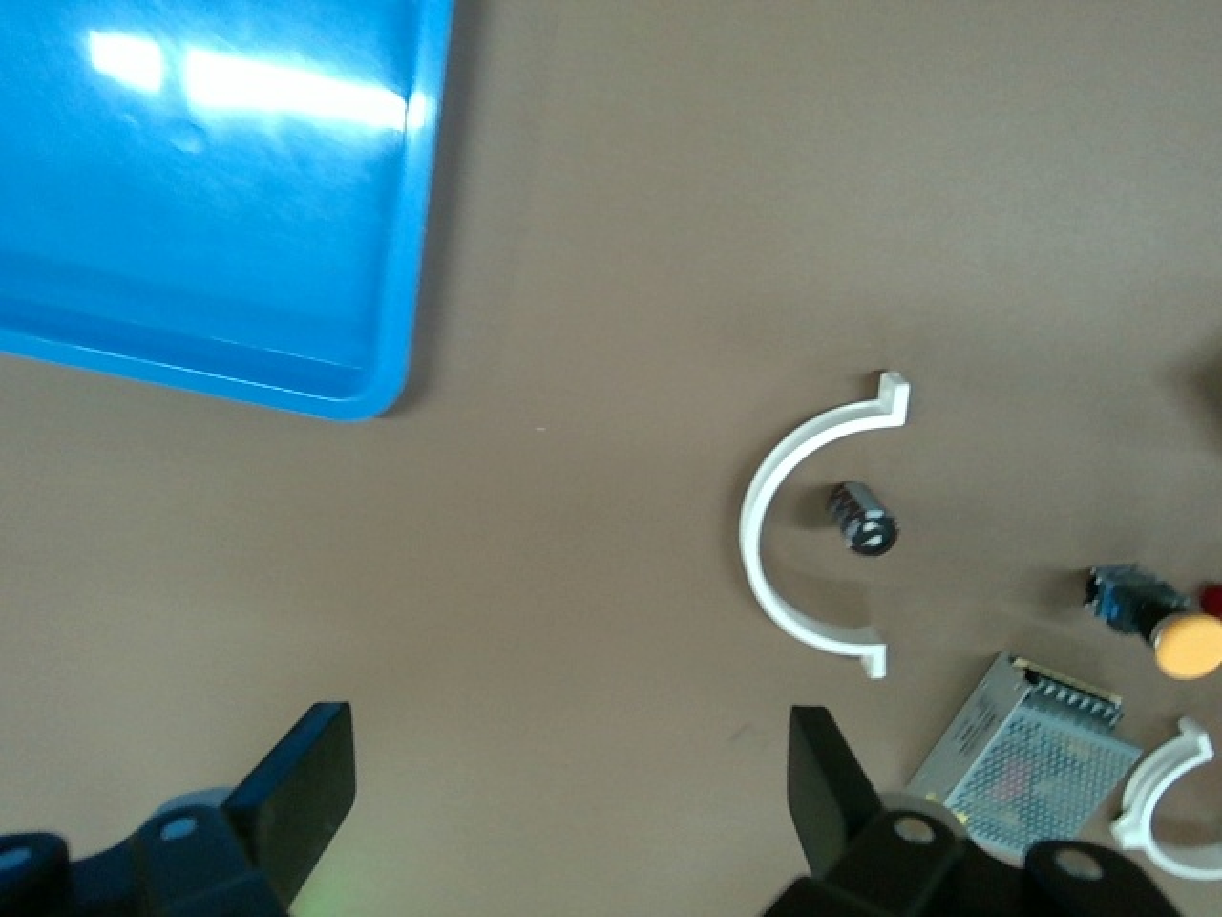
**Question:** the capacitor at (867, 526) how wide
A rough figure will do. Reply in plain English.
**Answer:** Around 0.03 m, I'd say.

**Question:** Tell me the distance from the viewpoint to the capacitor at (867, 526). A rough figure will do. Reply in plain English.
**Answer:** About 0.42 m.

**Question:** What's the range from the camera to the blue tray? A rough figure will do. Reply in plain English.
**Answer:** The camera is 0.40 m from the blue tray.

